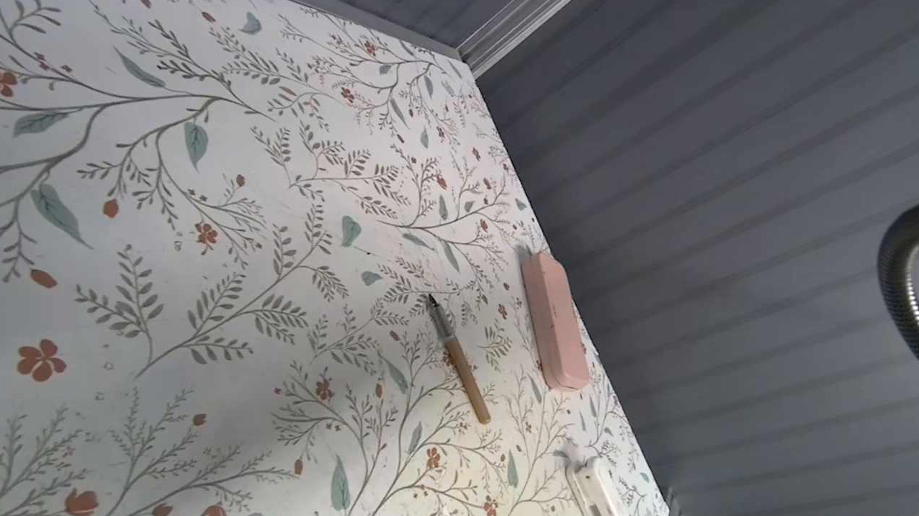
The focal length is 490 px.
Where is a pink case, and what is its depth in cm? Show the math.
Position in the image: (545, 277)
Opposite edges: (538, 253), (572, 391)
Apparent size = √((572 − 538)² + (391 − 253)²) = 142 px
Real size ≈ 16.6 cm
Distance from the camera = focal length × real size ÷ apparent size = 490 × 16.6 ÷ 142 = 57.3 cm
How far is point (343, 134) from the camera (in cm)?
42.5
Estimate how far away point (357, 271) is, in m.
0.379
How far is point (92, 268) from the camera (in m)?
0.235
